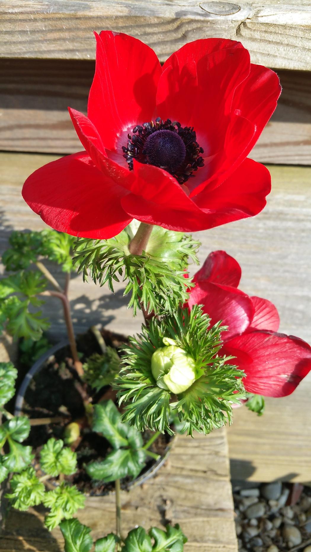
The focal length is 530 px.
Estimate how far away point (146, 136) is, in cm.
19.6
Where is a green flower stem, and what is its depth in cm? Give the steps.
Position in the image: (68, 328)
Edge pixels: (57, 292), (81, 374)
Size in the image = sqrt((81 - 57)**2 + (374 - 292)**2) = 85 px
True size ~ 5.0 cm
Depth = focal length * true size / size in the image = 530 * 5.0 / 85 = 31.2 cm
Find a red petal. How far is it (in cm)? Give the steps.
Position in the image: (122, 85)
Edge pixels: (113, 149), (128, 36)
Size in the image = sqrt((128 - 113)**2 + (149 - 36)**2) = 114 px
True size ~ 4.0 cm
Depth = focal length * true size / size in the image = 530 * 4.0 / 114 = 18.6 cm
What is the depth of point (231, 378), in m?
0.20
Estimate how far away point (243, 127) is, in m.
0.16
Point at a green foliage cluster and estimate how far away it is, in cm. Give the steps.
Position in the image: (195, 398)
Edge pixels: (128, 422), (225, 328)
Size in the image = sqrt((225 - 128)**2 + (422 - 328)**2) = 135 px
True size ~ 5.3 cm
Depth = focal length * true size / size in the image = 530 * 5.3 / 135 = 20.8 cm
